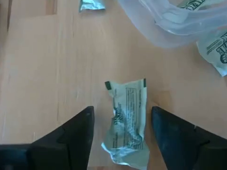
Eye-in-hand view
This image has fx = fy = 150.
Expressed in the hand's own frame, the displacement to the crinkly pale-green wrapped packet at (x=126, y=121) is 0.1 centimetres right, 0.0 centimetres down and 1.0 centimetres back.
